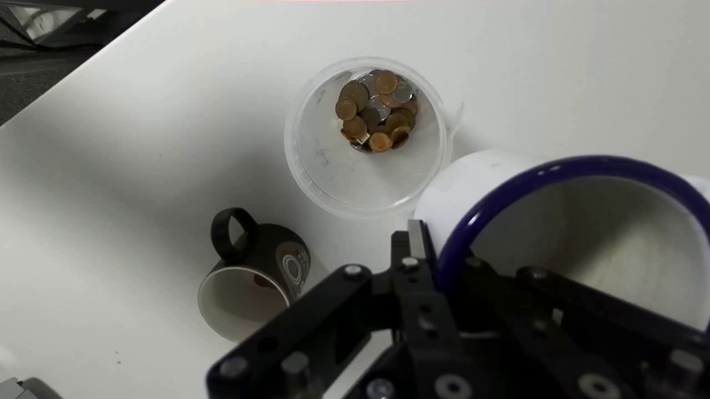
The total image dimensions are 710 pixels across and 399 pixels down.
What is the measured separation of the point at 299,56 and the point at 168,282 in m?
0.314

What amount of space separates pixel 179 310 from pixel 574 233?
0.455 m

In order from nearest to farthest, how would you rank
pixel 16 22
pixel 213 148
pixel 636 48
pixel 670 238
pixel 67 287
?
1. pixel 670 238
2. pixel 636 48
3. pixel 213 148
4. pixel 67 287
5. pixel 16 22

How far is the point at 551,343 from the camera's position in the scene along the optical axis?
0.084 meters

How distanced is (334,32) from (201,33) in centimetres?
12.4

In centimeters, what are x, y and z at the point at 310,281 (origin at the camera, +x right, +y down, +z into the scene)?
(-4.5, 9.6, 44.0)

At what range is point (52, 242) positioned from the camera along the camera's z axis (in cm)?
46.2

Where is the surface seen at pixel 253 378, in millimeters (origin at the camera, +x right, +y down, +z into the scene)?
(-21, 38, 81)

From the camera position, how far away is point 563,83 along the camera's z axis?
12.98 inches

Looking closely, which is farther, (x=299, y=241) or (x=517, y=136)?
(x=299, y=241)

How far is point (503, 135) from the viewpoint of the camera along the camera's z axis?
35.2cm

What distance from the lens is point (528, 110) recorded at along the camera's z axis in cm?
34.1

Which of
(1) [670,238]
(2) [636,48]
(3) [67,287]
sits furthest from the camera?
(3) [67,287]

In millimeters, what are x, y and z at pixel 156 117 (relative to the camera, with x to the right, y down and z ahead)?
(-195, -83, 385)

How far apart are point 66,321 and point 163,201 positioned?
256 mm

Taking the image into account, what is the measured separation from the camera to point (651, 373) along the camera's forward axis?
92 mm

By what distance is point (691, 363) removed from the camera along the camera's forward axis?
0.270 feet

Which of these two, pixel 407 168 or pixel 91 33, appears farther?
pixel 91 33

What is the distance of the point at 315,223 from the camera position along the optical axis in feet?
1.345

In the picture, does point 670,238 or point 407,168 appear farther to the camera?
point 407,168

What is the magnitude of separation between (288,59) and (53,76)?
4.788 feet

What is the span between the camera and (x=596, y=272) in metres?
0.177

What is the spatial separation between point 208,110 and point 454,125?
238 millimetres
